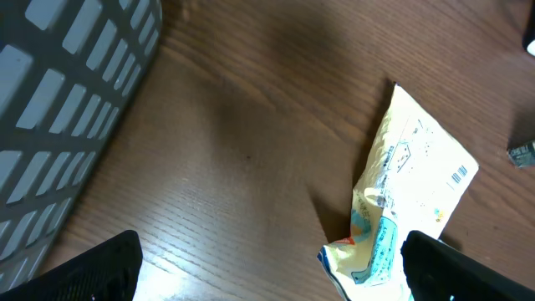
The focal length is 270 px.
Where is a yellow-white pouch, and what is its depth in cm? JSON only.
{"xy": [420, 170], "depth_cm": 24.8}
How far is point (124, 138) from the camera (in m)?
0.25
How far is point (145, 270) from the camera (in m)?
0.25
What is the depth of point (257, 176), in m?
0.27
